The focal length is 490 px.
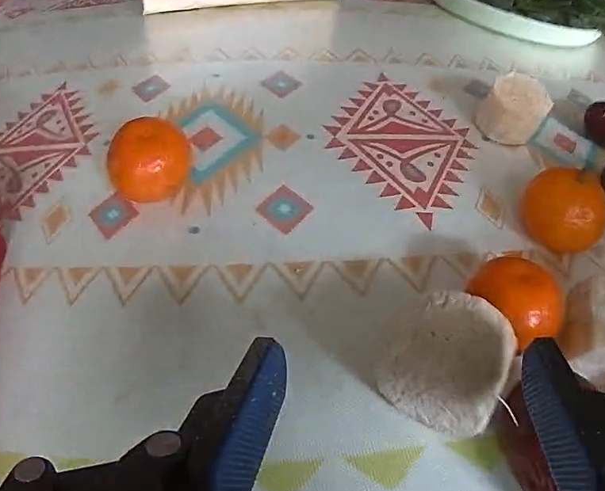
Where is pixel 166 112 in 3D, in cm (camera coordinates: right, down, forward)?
(-7.0, -6.5, 23.1)

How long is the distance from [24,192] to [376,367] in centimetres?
16.8

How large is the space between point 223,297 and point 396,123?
0.406 feet

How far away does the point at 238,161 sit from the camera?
0.210 meters

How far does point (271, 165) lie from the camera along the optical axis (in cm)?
20.9

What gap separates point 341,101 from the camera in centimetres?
24.1

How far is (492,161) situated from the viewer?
21.7 cm

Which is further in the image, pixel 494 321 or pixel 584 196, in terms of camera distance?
pixel 584 196

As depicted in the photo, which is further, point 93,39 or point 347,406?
point 93,39

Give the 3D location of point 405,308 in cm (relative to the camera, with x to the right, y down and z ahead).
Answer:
(3.5, 2.2, 16.6)

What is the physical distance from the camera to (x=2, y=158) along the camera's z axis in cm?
20.9

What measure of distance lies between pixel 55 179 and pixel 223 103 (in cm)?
9.1

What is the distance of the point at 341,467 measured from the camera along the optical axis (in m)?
0.132

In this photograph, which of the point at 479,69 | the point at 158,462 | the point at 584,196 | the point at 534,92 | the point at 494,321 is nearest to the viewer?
the point at 158,462

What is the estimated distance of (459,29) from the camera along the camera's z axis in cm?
30.5

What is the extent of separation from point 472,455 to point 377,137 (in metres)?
0.148

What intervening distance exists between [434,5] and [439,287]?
0.852ft

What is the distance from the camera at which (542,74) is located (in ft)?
0.907

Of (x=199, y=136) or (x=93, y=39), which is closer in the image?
(x=199, y=136)

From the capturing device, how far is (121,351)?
153 millimetres

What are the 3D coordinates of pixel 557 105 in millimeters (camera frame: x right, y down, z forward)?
(149, -84, 253)

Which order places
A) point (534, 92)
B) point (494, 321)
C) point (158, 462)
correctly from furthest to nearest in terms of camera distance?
point (534, 92), point (494, 321), point (158, 462)

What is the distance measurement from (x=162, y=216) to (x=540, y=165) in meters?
0.176
